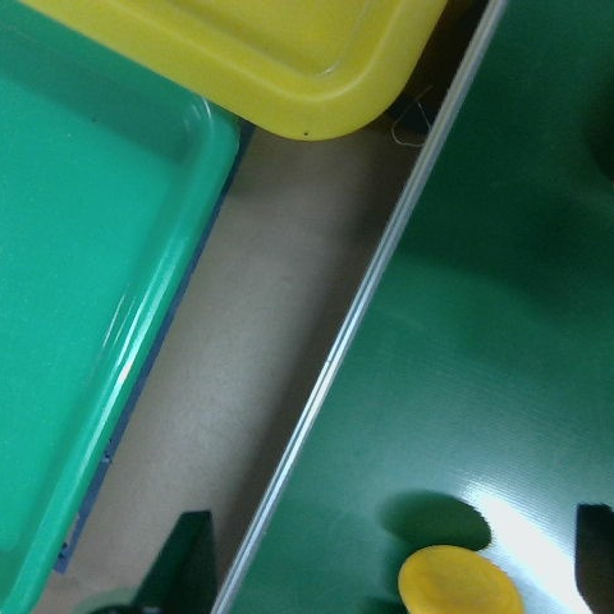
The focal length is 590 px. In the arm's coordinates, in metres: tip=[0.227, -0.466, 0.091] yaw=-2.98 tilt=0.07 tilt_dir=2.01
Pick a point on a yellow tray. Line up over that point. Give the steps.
Yellow tray: at (308, 69)
Going straight down, the gripper lands at: (381, 469)
Gap right in the image ≈ -0.021 m
Gap up in the image ≈ 0.133 m
Image right, in the arm's axes = (cos(yaw), sin(yaw)) = (cos(-2.98), sin(-2.98)) = (-0.987, -0.161)
Image up, in the arm's axes = (-sin(yaw), cos(yaw)) = (0.161, -0.987)
Move = gap right × image right + gap up × image up = -0.021 × (-0.987, -0.161) + 0.133 × (0.161, -0.987) = (0.042, -0.128) m
Goal = tip + move = (0.227, -0.466) + (0.042, -0.128) = (0.269, -0.594) m
Length of the move = √(0.042² + (-0.128)²) = 0.135 m
Lined up already (within 0.02 m)? 0.135 ≥ 0.02, so no
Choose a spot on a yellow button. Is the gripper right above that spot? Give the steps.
Yellow button: at (444, 578)
Going straight down, the gripper lands at: (381, 469)
Gap right in the image ≈ 0.019 m
Gap up in the image ≈ -0.037 m
Image right, in the arm's axes = (cos(yaw), sin(yaw)) = (cos(-2.98), sin(-2.98)) = (-0.987, -0.161)
Image up, in the arm's axes = (-sin(yaw), cos(yaw)) = (0.161, -0.987)
Move = gap right × image right + gap up × image up = 0.019 × (-0.987, -0.161) + (-0.037) × (0.161, -0.987) = (-0.025, 0.033) m
Goal = tip + move = (0.227, -0.466) + (-0.025, 0.033) = (0.202, -0.433) m
Length of the move = √((-0.025)² + 0.033²) = 0.041 m
Lined up (within 0.02 m)? 0.041 ≥ 0.02, so no
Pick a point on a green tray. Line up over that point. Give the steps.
Green tray: at (81, 166)
Going straight down, the gripper lands at: (381, 469)
Gap right in the image ≈ -0.110 m
Gap up in the image ≈ 0.101 m
Image right, in the arm's axes = (cos(yaw), sin(yaw)) = (cos(-2.98), sin(-2.98)) = (-0.987, -0.161)
Image up, in the arm's axes = (-sin(yaw), cos(yaw)) = (0.161, -0.987)
Move = gap right × image right + gap up × image up = -0.110 × (-0.987, -0.161) + 0.101 × (0.161, -0.987) = (0.125, -0.082) m
Goal = tip + move = (0.227, -0.466) + (0.125, -0.082) = (0.352, -0.548) m
Length of the move = √(0.125² + (-0.082)²) = 0.149 m
Lined up already (within 0.02 m)? 0.149 ≥ 0.02, so no
